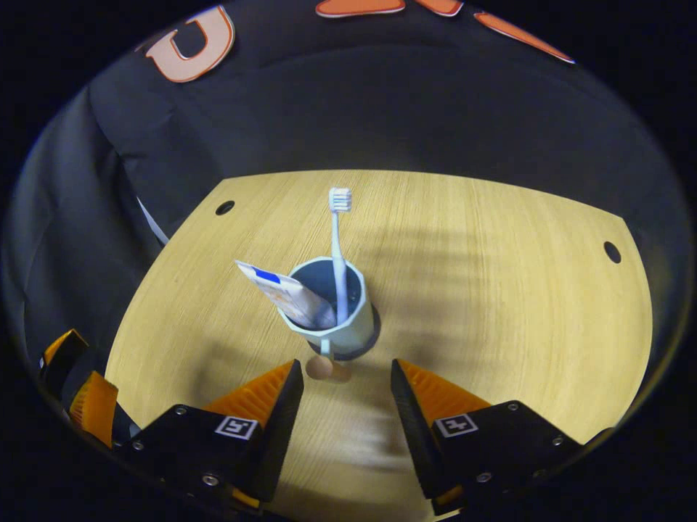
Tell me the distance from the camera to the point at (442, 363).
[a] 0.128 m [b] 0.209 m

[b] 0.209 m

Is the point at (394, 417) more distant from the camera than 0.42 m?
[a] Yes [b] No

[b] No

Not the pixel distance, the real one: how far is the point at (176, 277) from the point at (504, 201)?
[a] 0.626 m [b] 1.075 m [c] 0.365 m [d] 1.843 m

[a] 0.626 m

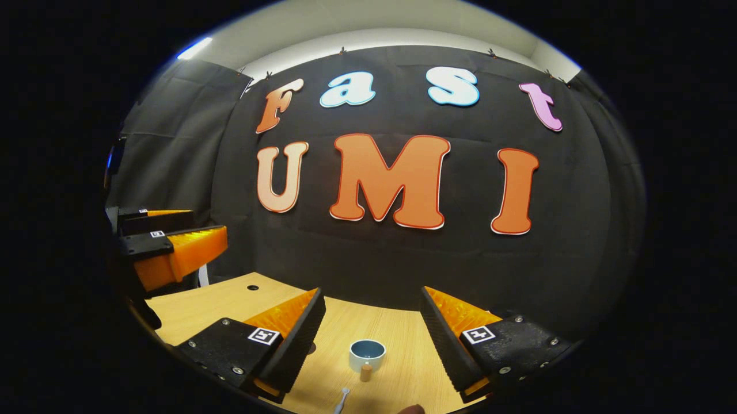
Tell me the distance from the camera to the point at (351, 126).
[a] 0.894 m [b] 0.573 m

[b] 0.573 m

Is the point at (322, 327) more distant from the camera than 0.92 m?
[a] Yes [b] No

[b] No

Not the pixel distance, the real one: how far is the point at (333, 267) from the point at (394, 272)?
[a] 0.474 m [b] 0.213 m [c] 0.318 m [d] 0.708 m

[b] 0.213 m

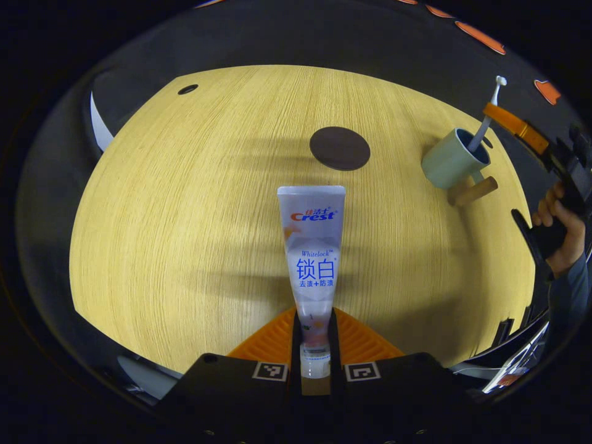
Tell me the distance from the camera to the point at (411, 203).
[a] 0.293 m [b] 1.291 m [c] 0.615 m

[a] 0.293 m

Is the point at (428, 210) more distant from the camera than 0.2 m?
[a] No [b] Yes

[b] Yes

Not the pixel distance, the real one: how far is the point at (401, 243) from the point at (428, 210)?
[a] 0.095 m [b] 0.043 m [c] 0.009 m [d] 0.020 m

[a] 0.095 m

